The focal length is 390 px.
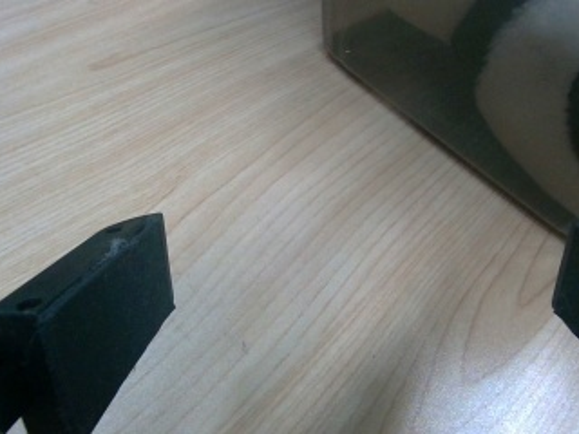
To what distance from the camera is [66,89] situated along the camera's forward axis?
0.665 feet

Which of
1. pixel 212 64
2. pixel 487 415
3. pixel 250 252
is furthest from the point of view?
pixel 212 64

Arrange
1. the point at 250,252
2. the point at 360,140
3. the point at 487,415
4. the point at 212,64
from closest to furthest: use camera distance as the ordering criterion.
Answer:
the point at 487,415 → the point at 250,252 → the point at 360,140 → the point at 212,64

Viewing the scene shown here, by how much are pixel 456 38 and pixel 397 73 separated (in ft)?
0.125

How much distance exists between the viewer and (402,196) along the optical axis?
17.0 cm

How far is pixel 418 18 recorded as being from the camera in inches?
6.07

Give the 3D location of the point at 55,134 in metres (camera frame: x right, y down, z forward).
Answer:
(-0.105, -0.037, 0.187)

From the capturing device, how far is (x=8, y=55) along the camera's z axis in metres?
0.216

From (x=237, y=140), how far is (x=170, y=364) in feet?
0.332

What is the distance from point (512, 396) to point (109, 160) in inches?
7.23

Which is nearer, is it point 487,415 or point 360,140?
point 487,415

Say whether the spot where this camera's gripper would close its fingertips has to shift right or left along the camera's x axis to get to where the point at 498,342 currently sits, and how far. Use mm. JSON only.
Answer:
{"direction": "right", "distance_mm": 55}

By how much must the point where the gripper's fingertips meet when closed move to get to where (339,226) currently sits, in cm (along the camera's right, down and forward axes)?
(0.1, -0.3, 4.9)

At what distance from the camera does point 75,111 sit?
0.639 ft

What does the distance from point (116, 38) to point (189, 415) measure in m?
0.200

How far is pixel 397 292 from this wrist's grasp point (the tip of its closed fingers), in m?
0.045

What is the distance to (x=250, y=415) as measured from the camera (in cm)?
12.4

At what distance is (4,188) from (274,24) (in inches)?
6.44

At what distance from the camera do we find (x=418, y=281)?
148 millimetres

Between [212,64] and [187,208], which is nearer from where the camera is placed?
[187,208]

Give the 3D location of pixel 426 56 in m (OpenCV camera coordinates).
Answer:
(0.058, -0.067, 0.160)

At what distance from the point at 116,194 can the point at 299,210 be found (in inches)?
2.98

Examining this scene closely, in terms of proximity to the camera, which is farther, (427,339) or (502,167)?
(502,167)

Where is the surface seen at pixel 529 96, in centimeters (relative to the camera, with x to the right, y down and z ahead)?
(8.5, -4.3, 13.1)

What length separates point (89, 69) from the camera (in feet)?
0.694

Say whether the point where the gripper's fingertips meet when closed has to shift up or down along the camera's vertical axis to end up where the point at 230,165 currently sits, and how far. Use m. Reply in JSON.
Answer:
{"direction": "up", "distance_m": 0.030}

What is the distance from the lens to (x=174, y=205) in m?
0.166
